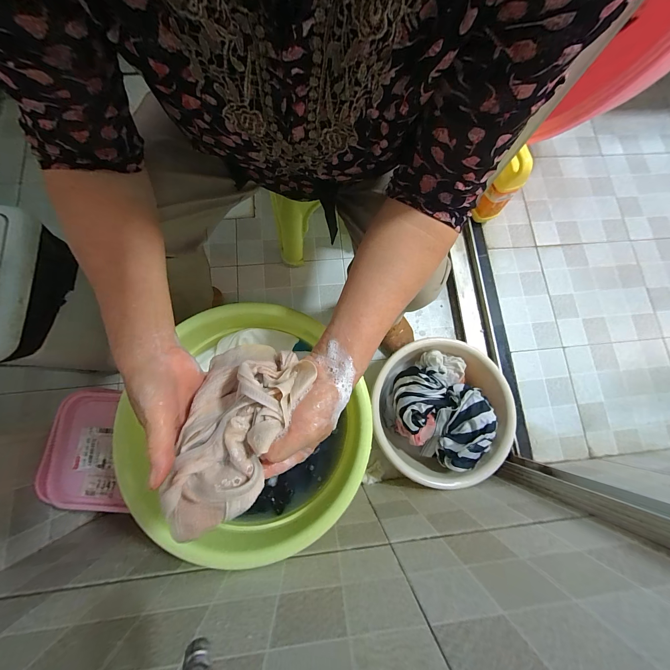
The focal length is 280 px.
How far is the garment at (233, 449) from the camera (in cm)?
26.0
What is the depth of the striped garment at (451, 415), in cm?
62.2
